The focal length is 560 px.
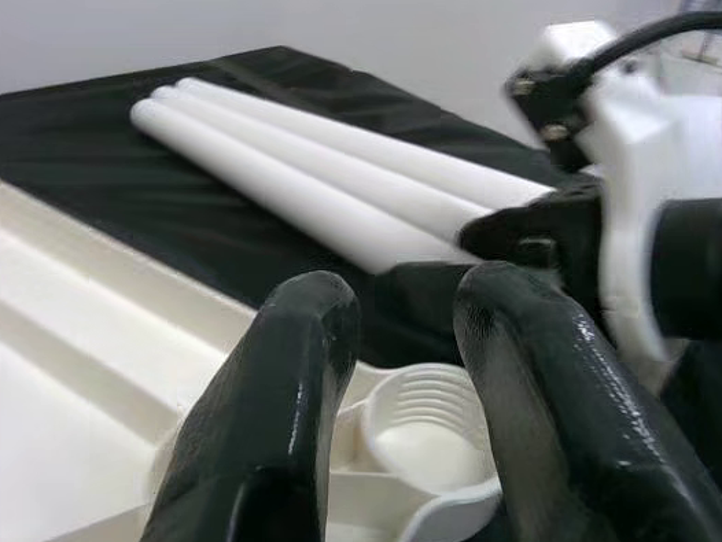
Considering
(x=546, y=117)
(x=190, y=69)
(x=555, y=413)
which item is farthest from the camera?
(x=190, y=69)

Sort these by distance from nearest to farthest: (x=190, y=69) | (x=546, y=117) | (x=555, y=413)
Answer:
1. (x=555, y=413)
2. (x=546, y=117)
3. (x=190, y=69)

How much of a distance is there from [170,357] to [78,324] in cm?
4.8

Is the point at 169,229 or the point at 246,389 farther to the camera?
the point at 169,229

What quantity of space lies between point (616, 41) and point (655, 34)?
0.047ft

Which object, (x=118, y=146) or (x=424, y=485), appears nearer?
(x=424, y=485)

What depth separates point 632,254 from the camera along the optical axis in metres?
0.168

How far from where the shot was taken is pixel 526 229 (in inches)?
7.90

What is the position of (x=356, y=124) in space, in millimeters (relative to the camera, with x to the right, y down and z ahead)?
(-4, -119, 447)

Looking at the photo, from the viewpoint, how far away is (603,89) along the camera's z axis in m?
0.167

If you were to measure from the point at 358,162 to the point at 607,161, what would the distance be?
186 millimetres

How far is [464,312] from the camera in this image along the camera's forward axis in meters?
0.097

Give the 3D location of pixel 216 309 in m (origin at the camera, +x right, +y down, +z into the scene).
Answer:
(-0.063, 0.017, 0.244)

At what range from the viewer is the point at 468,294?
0.310 ft

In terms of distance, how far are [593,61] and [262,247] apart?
20.0cm

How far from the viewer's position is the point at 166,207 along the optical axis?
34.0 cm

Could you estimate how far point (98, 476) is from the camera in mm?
193

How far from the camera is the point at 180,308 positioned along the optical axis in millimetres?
255

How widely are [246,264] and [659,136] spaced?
0.205m

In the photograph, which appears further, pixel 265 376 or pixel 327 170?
pixel 327 170

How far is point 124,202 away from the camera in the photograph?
0.340m

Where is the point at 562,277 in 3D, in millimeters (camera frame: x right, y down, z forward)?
(66, 2, 185)
